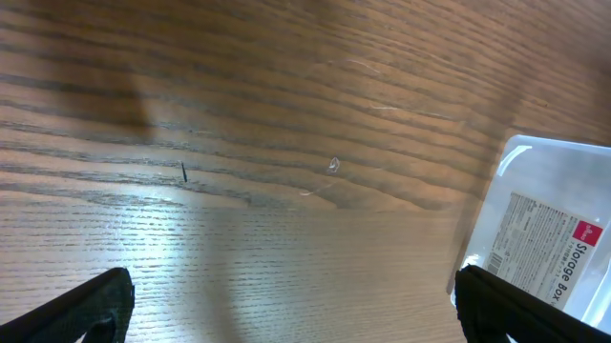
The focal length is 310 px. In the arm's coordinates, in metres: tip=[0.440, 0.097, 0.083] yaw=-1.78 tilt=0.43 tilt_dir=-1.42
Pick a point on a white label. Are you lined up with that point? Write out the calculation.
White label: at (546, 239)
Going straight down, the gripper lands at: (241, 185)
Gap right in the picture ~ 0.186 m
Gap up in the picture ~ -0.042 m
Picture right, in the arm's axes = (cos(yaw), sin(yaw)) = (cos(-1.78), sin(-1.78)) = (-0.208, -0.978)
Picture up, in the arm's axes = (-sin(yaw), cos(yaw)) = (0.978, -0.208)
Move = gap right * picture right + gap up * picture up = 0.186 * (-0.208, -0.978) + (-0.042) * (0.978, -0.208) = (-0.080, -0.173) m
Goal = tip + move = (0.440, 0.097) + (-0.080, -0.173) = (0.360, -0.076) m
Distance to move = sqrt((-0.080)**2 + (-0.173)**2) = 0.191 m
Lined up (within 0.02 m)? 0.191 >= 0.02, so no
